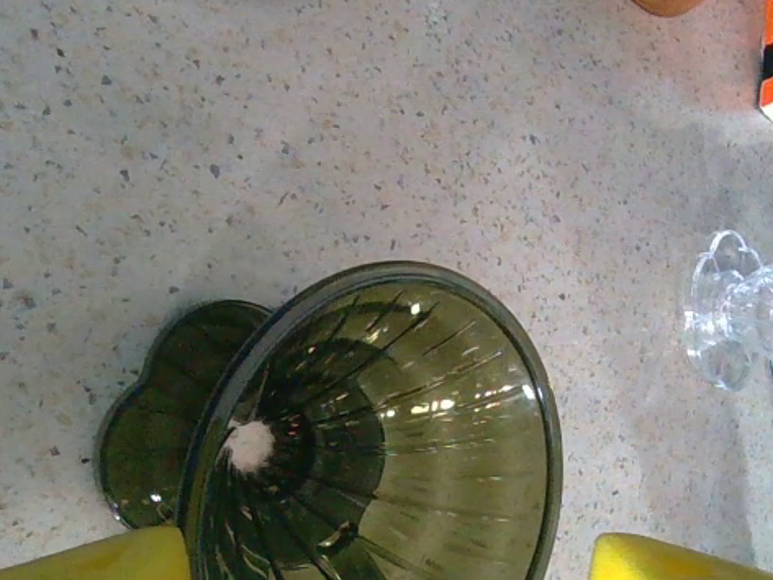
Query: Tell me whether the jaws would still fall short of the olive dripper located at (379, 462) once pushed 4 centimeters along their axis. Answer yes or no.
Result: Yes
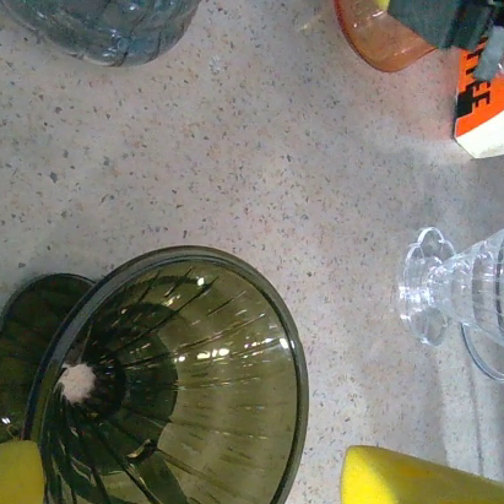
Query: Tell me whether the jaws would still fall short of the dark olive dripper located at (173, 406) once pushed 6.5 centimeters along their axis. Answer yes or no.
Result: Yes
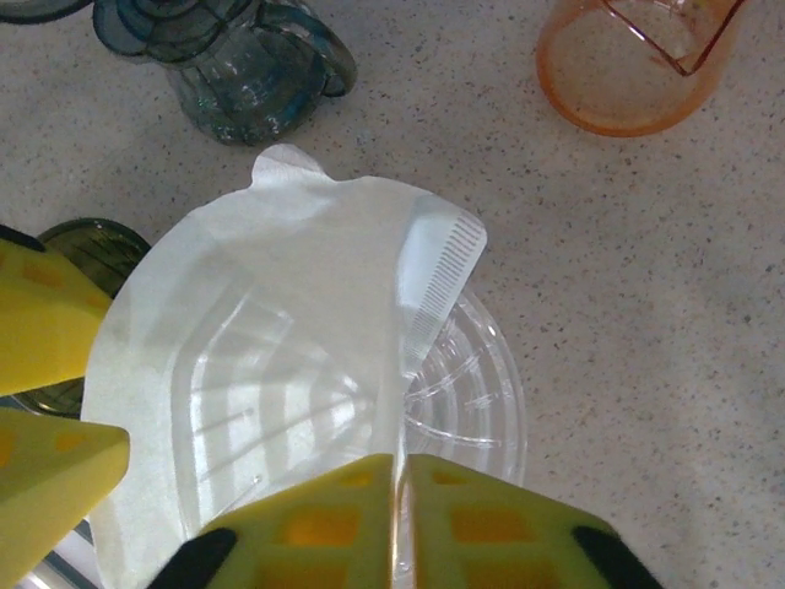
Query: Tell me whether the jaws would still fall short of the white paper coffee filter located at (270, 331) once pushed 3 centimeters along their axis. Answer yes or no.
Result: Yes
